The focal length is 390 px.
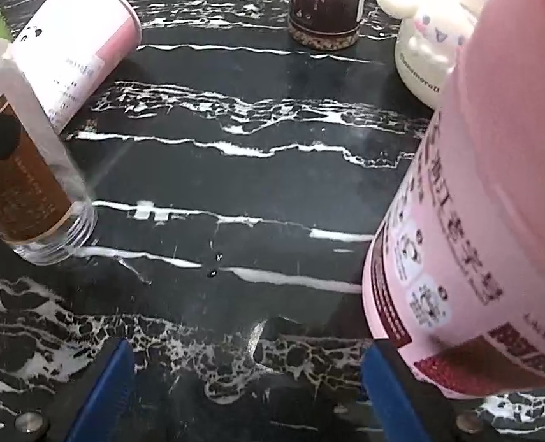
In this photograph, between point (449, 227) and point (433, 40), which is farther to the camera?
point (433, 40)

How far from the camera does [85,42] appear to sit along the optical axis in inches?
8.58

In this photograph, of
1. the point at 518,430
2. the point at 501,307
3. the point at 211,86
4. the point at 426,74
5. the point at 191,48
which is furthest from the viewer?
the point at 191,48

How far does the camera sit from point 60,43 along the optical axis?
0.673 ft

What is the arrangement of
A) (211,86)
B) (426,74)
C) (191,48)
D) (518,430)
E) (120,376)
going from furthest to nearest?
(191,48), (211,86), (426,74), (518,430), (120,376)

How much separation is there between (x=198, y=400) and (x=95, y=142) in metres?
0.184

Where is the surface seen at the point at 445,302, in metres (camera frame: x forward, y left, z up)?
(0.102, -0.050, -0.023)

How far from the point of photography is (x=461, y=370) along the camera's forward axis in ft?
0.379

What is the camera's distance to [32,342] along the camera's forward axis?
186mm

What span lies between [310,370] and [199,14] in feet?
1.013

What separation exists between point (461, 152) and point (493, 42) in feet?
0.087

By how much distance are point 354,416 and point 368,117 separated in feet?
0.620

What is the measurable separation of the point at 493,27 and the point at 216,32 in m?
0.281

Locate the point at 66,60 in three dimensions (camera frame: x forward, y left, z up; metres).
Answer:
(0.211, 0.129, 0.104)

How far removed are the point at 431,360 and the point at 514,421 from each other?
0.104 m

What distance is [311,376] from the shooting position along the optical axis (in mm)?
182

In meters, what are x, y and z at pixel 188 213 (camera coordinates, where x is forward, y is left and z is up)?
(0.224, 0.049, 0.005)

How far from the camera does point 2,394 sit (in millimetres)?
171

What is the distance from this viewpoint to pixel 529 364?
3.27 inches

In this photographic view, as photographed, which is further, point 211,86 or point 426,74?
point 211,86

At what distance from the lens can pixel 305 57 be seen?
0.942 feet

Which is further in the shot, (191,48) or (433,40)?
(191,48)

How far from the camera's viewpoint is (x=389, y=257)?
0.139 meters
